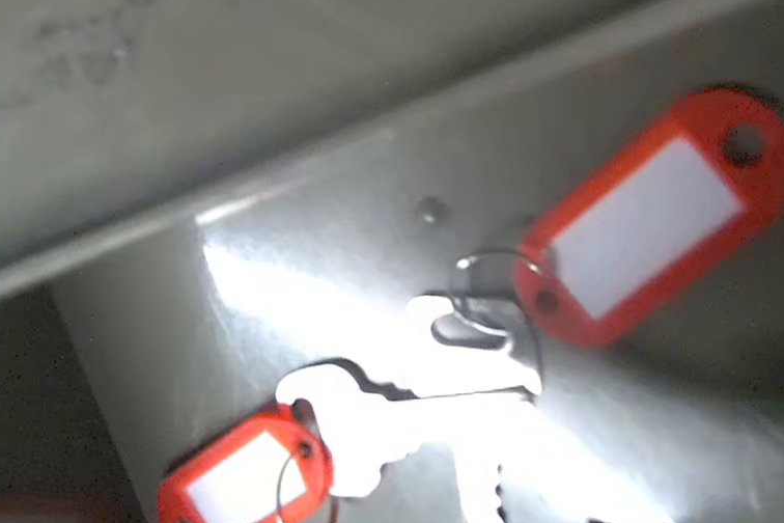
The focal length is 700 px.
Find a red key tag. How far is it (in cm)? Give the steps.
Location: (694, 192)
Opposite edges: (537, 322), (779, 116)
Span in the image = sqrt((779 - 537)**2 + (322 - 116)**2) = 318 px
True span ~ 4.8 cm
Distance from the camera = focal length * true span / span in the image = 700 * 4.8 / 318 = 10.6 cm
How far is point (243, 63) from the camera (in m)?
0.069
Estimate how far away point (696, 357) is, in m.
0.115
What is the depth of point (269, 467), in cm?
14.3
